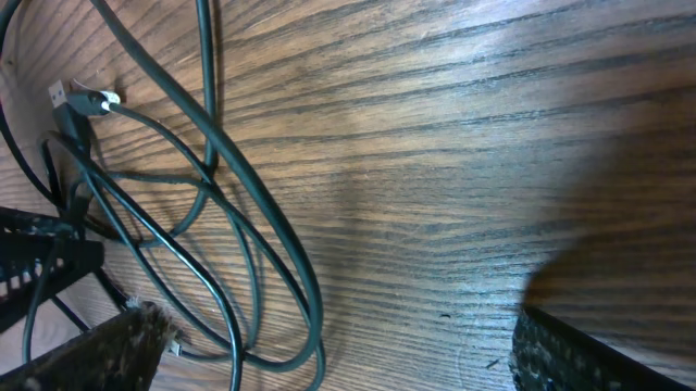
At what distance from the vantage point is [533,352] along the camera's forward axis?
8.7cm

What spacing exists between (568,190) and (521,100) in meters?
0.025

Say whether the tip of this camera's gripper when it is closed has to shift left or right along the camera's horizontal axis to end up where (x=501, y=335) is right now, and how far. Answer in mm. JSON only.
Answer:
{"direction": "right", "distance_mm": 47}

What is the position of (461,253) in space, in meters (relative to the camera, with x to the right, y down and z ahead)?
(0.035, 0.018, 0.104)

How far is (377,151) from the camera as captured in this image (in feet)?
0.352

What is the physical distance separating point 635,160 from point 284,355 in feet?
0.501

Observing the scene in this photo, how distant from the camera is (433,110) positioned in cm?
9.5

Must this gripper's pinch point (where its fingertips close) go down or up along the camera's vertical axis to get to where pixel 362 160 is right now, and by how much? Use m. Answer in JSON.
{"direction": "up", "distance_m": 0.045}

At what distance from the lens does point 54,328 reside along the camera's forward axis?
346 millimetres

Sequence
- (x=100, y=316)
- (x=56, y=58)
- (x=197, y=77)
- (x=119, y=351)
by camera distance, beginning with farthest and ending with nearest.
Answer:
(x=100, y=316) > (x=56, y=58) > (x=197, y=77) > (x=119, y=351)

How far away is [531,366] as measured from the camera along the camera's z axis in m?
0.087

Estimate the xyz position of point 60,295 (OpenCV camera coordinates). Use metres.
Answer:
(-0.250, 0.090, 0.306)

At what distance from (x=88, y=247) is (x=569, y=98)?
0.255 m

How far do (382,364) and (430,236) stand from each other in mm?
60

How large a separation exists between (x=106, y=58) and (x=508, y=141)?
0.178 metres

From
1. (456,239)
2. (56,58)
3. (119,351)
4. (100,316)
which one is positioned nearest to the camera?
(119,351)

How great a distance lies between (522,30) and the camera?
8.0cm

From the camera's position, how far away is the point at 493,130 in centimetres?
8.9

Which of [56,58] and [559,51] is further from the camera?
[56,58]

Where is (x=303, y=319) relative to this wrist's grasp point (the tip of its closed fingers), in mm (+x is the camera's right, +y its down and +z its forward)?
(-17, 19, 55)

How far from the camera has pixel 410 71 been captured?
0.095 meters

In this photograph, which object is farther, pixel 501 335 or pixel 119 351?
pixel 501 335

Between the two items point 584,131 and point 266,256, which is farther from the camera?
point 266,256

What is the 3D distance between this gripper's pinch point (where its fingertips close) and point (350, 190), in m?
0.042

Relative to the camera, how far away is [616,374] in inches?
2.45

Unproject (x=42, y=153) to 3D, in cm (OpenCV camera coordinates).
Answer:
(-19.3, -2.6, 22.3)
